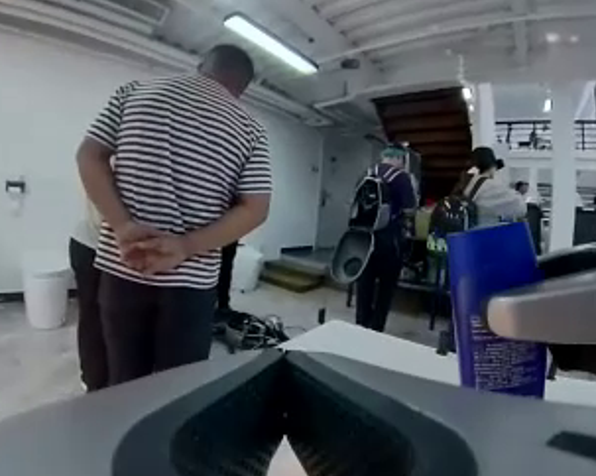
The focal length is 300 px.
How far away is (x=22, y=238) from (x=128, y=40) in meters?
2.014

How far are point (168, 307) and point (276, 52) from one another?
8.230ft

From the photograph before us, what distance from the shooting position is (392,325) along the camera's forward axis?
2.741 m

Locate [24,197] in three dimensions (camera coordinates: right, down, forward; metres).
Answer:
(-2.378, -0.294, 2.003)

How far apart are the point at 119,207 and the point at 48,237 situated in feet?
7.807

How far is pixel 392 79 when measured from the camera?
3.165 meters

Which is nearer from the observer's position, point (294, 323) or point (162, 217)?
point (162, 217)

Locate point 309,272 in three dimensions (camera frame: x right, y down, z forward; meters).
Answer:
(0.162, 0.475, 4.061)

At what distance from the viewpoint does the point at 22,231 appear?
6.676 ft

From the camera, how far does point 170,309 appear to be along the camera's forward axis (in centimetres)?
78.2

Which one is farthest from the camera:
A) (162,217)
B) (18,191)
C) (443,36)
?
(443,36)

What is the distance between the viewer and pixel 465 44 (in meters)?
2.399

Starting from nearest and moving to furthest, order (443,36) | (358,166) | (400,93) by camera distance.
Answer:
(443,36) < (400,93) < (358,166)

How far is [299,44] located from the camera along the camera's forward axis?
2.783 metres

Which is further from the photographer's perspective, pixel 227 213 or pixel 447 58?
pixel 447 58

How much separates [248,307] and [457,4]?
3424 mm

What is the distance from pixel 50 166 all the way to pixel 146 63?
4.651ft

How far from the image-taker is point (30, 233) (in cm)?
208.8

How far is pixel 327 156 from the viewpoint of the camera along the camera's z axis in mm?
5288

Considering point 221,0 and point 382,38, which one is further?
point 382,38

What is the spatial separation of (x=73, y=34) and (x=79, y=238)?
2.367 m

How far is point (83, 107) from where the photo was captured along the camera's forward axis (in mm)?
2241

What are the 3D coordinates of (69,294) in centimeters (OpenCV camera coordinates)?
(-214.3, 57.7, 238.5)
